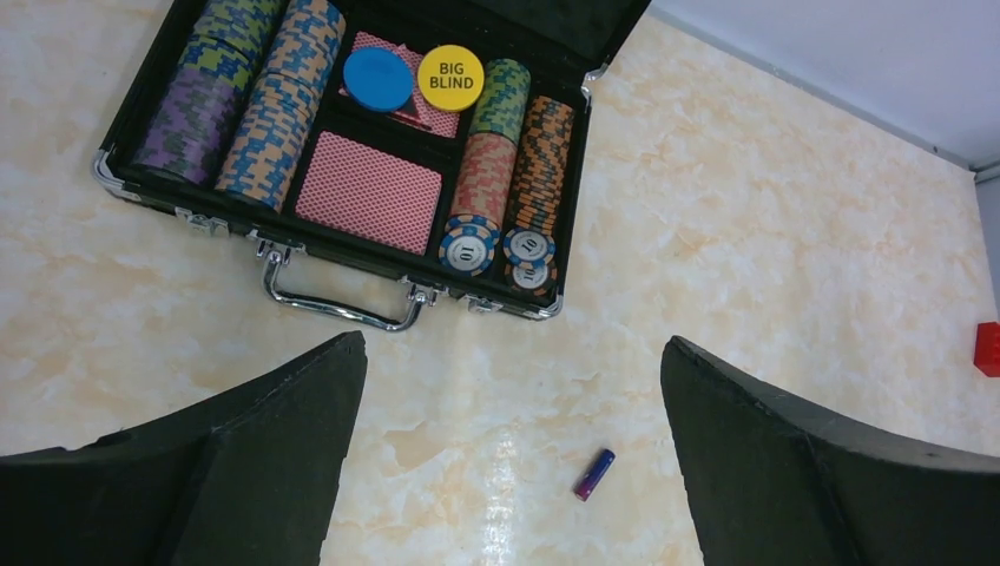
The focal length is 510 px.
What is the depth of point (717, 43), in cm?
59.8
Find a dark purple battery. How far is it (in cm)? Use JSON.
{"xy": [602, 462], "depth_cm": 39.4}
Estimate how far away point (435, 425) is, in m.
0.357
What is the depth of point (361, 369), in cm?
14.9
